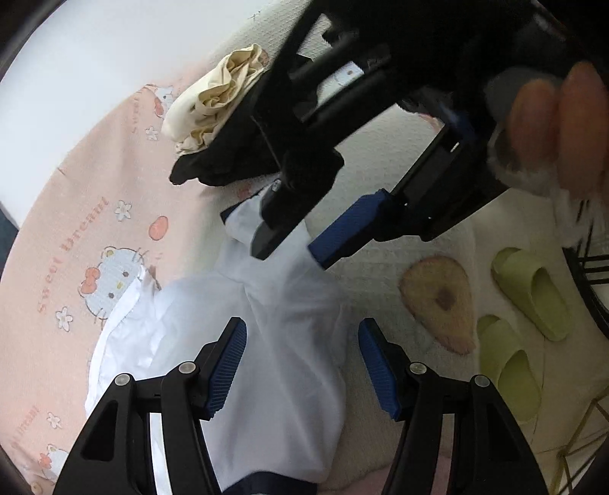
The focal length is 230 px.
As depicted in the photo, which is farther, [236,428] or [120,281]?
[120,281]

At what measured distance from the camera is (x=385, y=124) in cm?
21.4

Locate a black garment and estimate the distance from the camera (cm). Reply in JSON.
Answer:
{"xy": [228, 160], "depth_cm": 28.6}

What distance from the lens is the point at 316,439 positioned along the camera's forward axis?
104 mm

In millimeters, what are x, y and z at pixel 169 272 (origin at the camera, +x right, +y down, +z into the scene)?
(-219, 21, 346)

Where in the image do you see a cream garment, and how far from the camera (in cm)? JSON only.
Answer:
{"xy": [216, 102], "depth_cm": 26.0}

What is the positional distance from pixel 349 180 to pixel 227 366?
17.5cm

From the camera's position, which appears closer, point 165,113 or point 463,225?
point 463,225

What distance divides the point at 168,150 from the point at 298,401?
67.4cm

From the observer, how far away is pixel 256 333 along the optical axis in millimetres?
154

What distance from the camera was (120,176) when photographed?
45.2cm

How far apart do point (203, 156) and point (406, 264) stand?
291mm

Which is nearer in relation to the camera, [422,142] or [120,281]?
[422,142]

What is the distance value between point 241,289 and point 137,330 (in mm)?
267

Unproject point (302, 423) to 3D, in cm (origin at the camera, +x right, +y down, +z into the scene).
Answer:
(0.0, 9.4, 11.0)

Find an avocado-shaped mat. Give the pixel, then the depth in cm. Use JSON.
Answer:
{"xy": [437, 300], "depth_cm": 11.5}

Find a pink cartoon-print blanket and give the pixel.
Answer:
(76, 228)

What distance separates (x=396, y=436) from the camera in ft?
0.29

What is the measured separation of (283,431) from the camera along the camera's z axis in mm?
111

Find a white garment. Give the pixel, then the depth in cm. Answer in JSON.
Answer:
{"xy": [274, 304], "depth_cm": 15.8}

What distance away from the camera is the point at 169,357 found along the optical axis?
18.2 centimetres

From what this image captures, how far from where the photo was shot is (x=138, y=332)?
298mm
